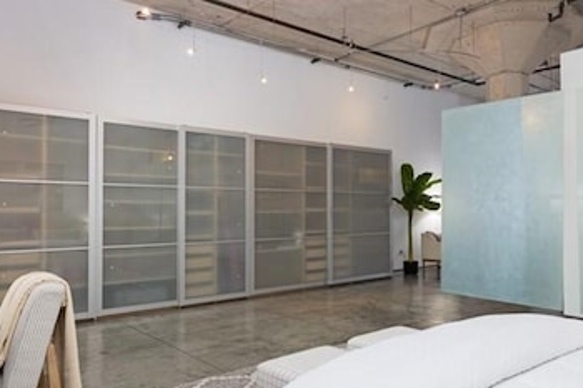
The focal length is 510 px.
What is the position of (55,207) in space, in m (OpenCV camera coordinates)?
(-2.28, 0.15, 5.34)

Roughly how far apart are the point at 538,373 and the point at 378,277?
257 inches

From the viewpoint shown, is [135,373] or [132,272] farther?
[132,272]

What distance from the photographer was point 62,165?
17.7 feet

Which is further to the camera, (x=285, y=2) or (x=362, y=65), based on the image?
(x=362, y=65)

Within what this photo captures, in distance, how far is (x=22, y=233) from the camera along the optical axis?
5.16 metres

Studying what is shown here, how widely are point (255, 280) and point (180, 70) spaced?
8.92 ft

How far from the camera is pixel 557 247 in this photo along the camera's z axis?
4.82m

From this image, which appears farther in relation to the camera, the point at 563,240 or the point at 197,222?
the point at 197,222

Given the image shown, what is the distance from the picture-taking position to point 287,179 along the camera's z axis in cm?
708

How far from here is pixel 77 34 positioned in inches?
225

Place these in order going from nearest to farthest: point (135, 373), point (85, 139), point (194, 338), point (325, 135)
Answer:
point (135, 373) → point (194, 338) → point (85, 139) → point (325, 135)

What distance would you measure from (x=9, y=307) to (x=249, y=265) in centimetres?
424

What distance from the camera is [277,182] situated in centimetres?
696

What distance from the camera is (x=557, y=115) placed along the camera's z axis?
4.84 meters

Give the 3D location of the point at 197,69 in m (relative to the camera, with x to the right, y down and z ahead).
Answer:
(-1.11, -1.50, 6.51)

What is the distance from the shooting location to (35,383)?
7.57ft

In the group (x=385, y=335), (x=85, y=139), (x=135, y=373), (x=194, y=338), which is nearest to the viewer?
(x=385, y=335)

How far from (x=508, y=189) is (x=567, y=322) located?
3.47 meters

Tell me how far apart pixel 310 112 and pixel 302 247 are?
2.00 m

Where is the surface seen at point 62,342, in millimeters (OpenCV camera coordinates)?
(-1098, 726, 2605)

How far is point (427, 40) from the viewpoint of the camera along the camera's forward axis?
6.92 m

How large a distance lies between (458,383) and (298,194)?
578cm
